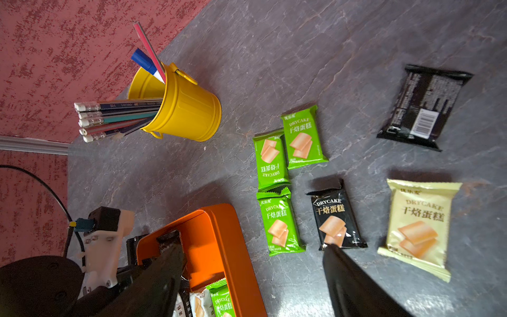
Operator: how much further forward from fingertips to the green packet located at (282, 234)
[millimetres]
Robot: 107 mm.
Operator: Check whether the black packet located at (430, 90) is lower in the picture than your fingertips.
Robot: No.
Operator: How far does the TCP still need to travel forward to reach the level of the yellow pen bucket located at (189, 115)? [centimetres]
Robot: 20.4 cm.
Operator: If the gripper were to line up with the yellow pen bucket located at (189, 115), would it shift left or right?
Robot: Left.
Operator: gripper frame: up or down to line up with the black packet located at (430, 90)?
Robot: Up.
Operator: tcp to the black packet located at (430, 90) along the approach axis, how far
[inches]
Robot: 5.1 in.
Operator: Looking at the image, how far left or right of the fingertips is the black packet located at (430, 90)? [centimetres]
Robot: Right: 18.3 cm.
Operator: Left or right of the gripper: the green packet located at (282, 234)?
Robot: Right.
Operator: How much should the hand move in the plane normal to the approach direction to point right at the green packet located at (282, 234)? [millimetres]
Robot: Right: 42 mm, then down: 109 mm.
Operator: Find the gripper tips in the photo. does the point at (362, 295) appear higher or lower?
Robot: Lower.
